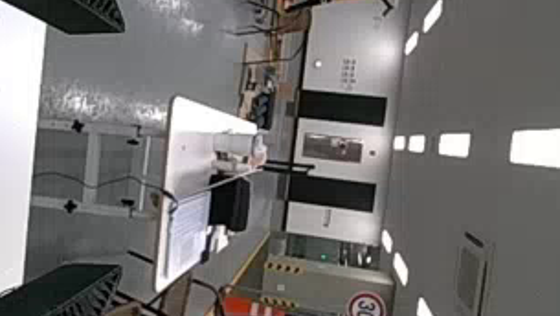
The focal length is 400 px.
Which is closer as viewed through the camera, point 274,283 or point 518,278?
point 518,278

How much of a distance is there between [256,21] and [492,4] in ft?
8.99

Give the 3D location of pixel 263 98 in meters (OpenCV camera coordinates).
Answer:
(-0.238, -0.844, 5.585)

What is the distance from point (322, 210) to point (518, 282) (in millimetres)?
6879

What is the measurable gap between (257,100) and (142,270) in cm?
318.5

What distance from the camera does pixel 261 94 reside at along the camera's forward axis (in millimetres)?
5443

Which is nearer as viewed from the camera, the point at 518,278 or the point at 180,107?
the point at 180,107

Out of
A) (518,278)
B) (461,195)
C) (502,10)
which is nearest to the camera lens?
(518,278)

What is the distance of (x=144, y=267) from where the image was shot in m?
2.65

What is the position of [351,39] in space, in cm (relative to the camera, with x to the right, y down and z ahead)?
(167.1, -278.8, 930.0)

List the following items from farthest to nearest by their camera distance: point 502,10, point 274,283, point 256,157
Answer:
point 274,283, point 502,10, point 256,157

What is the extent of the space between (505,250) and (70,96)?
136.67 inches

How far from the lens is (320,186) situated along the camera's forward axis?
32.621 feet

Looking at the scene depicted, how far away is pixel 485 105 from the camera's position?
4318 millimetres

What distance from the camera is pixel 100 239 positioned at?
209.9cm

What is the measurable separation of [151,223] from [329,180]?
294.69 inches

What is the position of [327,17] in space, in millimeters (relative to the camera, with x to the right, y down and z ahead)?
(1112, -3307, 9274)

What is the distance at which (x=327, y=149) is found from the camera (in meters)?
9.80

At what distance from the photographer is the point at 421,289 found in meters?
5.83

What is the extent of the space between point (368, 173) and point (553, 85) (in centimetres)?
682.2

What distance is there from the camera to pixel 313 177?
9.95 m

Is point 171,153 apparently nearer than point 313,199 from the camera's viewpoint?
Yes

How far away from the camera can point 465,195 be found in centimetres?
460.0
